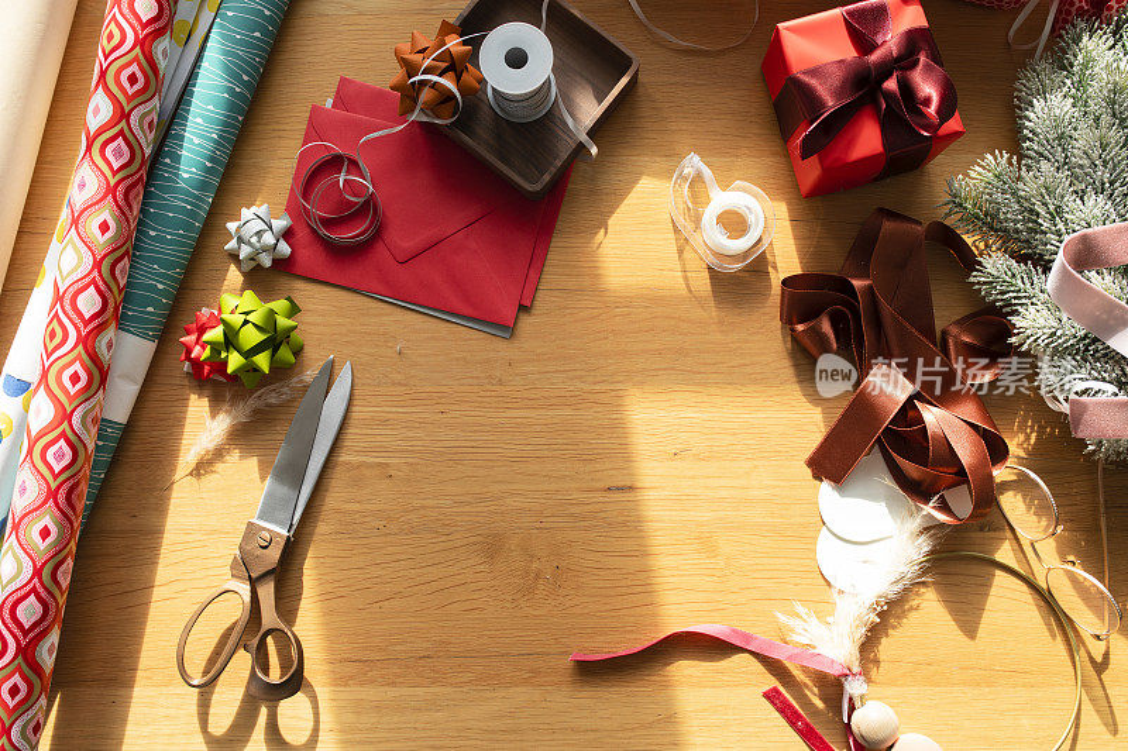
1. Give me the range from the camera to the scissors at x=275, y=537. In cm, please.
62.0 centimetres
2. Give me the range from the camera to the looped brown ribbon at x=904, y=333. In cm, please.
63.5 centimetres
3. Give me the range from the camera to the spot at x=478, y=114. In cm, please.
66.6 centimetres
4. Give me the range from the camera to the spot at x=1049, y=90. In cm, please.
63.8 centimetres
5. Give me the range from the camera to the red envelope at x=442, y=217. In cm, please.
66.9 centimetres
6. Give me the range from the camera to the spot at x=774, y=312. In cm, please.
66.7 centimetres
7. So how far away from us is the spot at x=158, y=376 in this picture? In cm, please.
65.2 centimetres
8. What's the spatial distance between the scissors at x=275, y=537 and the looped brown ribbon at x=904, y=333? In cm, please.
42.4 centimetres
